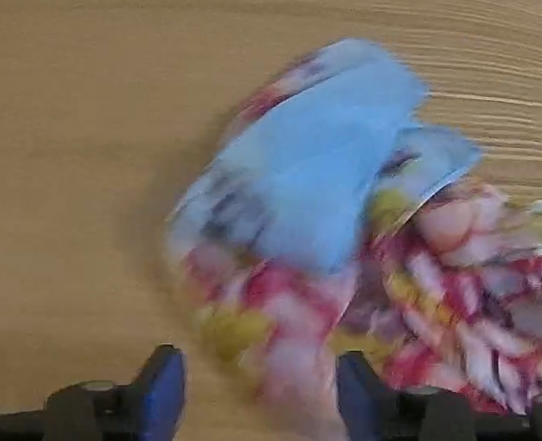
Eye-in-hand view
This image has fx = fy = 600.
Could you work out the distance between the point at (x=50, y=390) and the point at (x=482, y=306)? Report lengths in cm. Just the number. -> 18.7
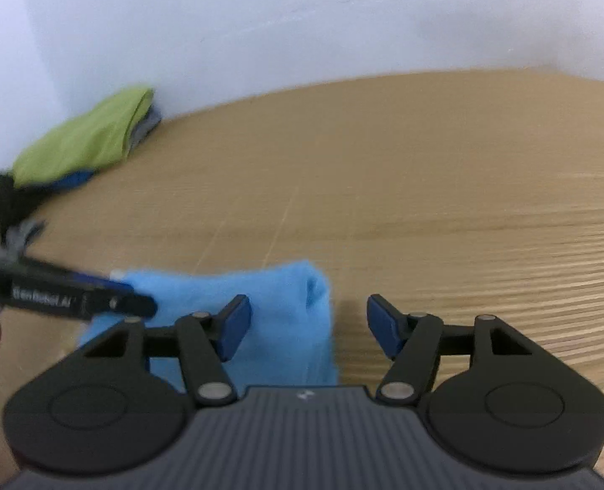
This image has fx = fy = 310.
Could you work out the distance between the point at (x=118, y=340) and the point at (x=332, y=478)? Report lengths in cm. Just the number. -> 7.3
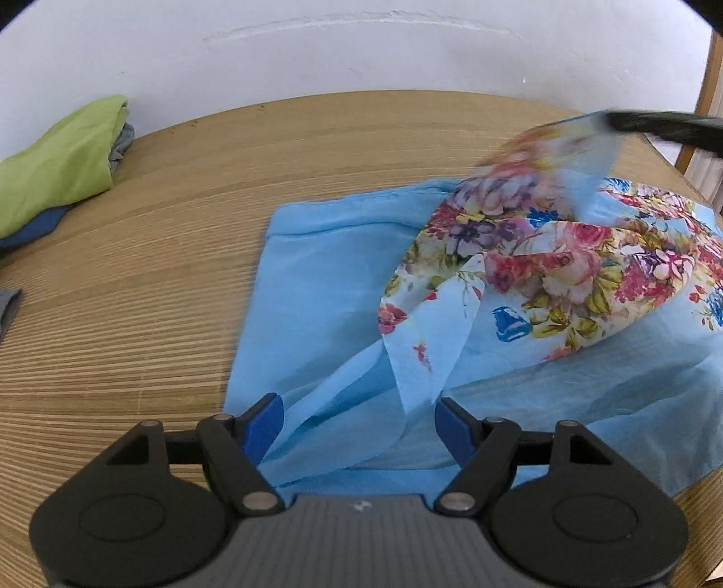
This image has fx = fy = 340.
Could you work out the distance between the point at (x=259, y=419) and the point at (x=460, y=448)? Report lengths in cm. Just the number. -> 6.8
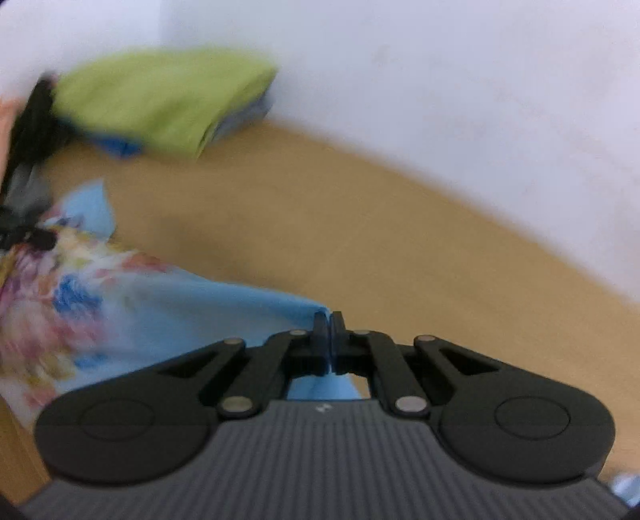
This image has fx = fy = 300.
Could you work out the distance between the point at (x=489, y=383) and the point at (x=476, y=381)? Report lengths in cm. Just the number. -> 0.4
